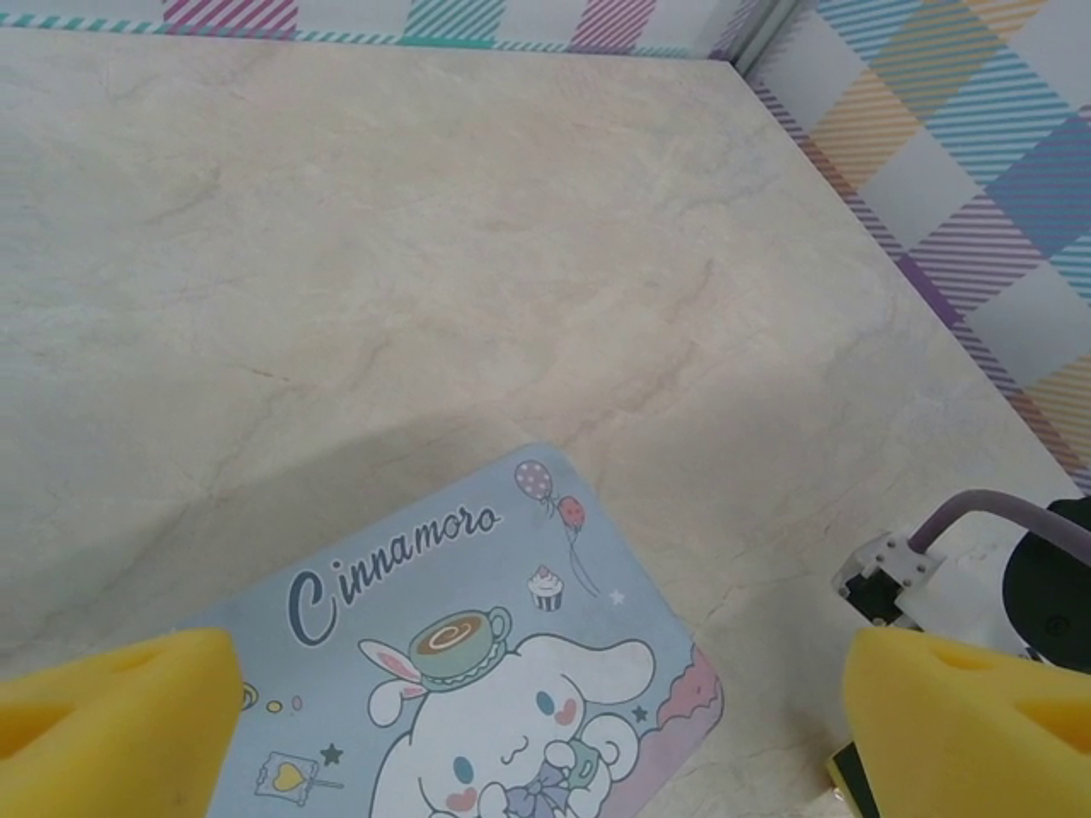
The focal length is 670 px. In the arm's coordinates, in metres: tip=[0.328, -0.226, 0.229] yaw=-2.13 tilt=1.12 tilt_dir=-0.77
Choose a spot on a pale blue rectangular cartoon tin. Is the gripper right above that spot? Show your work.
Pale blue rectangular cartoon tin: pixel (495, 682)
Spot straight below the gripper: (359, 779)
Error right in the picture: about 0.040 m
Error up in the picture: about 0.030 m
Picture right, in the arm's axes = (cos(yaw), sin(yaw)) = (cos(-2.13), sin(-2.13)) = (-0.531, -0.848)
Picture up, in the arm's axes = (-sin(yaw), cos(yaw)) = (0.848, -0.531)
Move = error right * picture right + error up * picture up = 0.040 * (-0.531, -0.848) + 0.030 * (0.848, -0.531) = (0.004, -0.050) m
Target = tip + move = (0.328, -0.226) + (0.004, -0.050) = (0.332, -0.276) m
Distance to move = sqrt(0.004^2 + (-0.050)^2) = 0.050 m
Lined up (within 0.02 m)? 0.050 >= 0.02, so no
